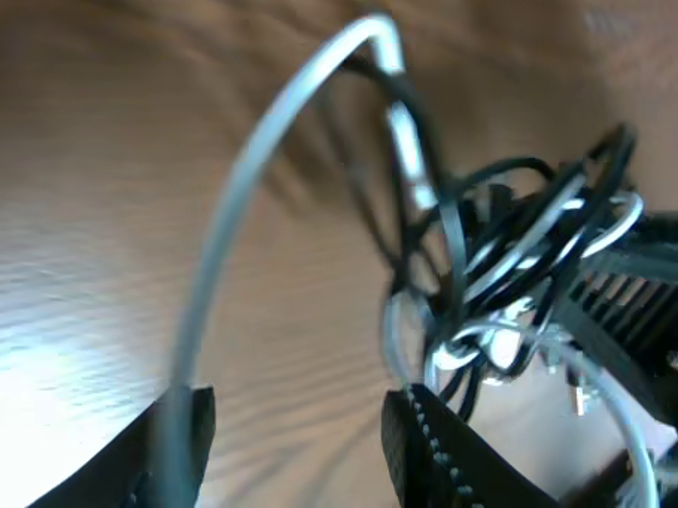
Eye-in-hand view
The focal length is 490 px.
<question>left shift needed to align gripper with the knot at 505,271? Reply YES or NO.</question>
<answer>NO.</answer>
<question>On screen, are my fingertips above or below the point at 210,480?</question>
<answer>In the image, the fingertips are above the point at 210,480.</answer>
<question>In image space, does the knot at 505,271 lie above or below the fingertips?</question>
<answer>In the image, the knot at 505,271 is above the fingertips.</answer>
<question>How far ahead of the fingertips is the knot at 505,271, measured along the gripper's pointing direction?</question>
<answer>0.069 metres in the pointing direction.</answer>
